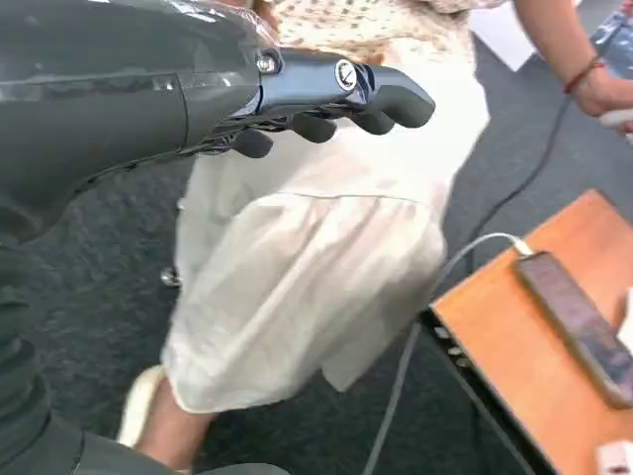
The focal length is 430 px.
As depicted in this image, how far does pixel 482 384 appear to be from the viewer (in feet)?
0.997

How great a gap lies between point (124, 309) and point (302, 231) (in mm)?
545

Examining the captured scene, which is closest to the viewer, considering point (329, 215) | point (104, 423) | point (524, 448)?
point (524, 448)

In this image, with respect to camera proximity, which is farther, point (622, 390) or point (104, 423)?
point (104, 423)

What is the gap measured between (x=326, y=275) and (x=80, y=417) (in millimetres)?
537

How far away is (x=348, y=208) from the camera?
0.398 meters

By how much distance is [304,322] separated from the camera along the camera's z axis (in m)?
0.439

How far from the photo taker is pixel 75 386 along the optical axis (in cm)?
70.0

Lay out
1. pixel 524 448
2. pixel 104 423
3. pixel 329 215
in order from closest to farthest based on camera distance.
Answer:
pixel 524 448
pixel 329 215
pixel 104 423

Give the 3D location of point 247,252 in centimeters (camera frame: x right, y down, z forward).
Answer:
(-7.0, 1.6, 43.2)

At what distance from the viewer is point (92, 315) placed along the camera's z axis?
2.535 feet

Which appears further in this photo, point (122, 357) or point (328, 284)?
point (122, 357)

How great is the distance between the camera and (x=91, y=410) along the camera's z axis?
69.2 cm

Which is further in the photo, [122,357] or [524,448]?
[122,357]

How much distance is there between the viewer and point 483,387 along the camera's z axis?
11.95 inches

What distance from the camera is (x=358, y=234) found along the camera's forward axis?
0.401 m

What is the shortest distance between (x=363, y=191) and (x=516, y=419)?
0.223 m

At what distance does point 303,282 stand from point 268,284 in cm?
4.0

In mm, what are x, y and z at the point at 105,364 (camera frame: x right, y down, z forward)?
(-367, 221, 738)

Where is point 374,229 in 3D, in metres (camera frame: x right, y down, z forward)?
(0.055, -0.008, 0.403)

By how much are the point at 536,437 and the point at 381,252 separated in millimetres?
196

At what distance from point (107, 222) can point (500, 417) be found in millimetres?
829

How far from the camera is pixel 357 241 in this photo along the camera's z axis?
40.4 centimetres
